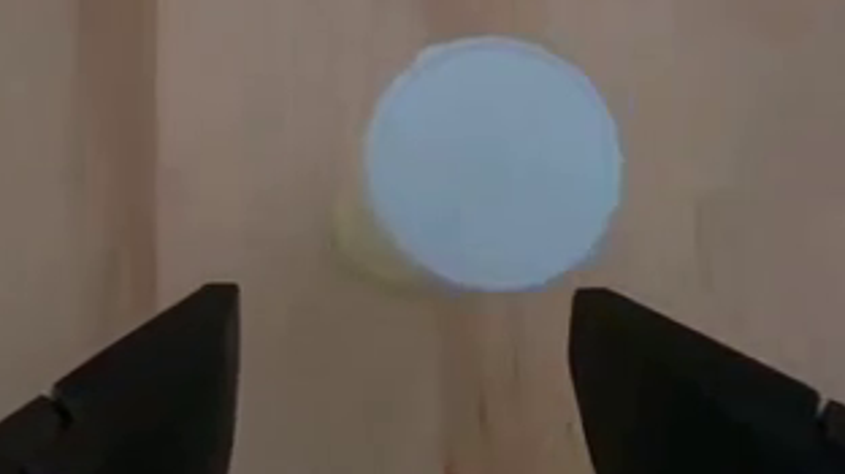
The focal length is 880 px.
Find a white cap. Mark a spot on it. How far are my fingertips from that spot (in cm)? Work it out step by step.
Where the fingertips would meet: at (418, 338), depth ≈ 11.0 cm
White cap: at (496, 163), depth ≈ 8.6 cm
Ahead = object depth - fingertip depth = 8.6 - 11.0 = -2.4 cm
Right of the fingertips ≈ 0.6 cm
Down from the fingertips ≈ -2.1 cm
Distance = √(ahead² + right² + down²) = √((-2.4)² + 0.6² + (-2.1)²) = 3.2 cm
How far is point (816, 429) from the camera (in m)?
0.07
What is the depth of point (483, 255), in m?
0.09
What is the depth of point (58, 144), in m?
0.14
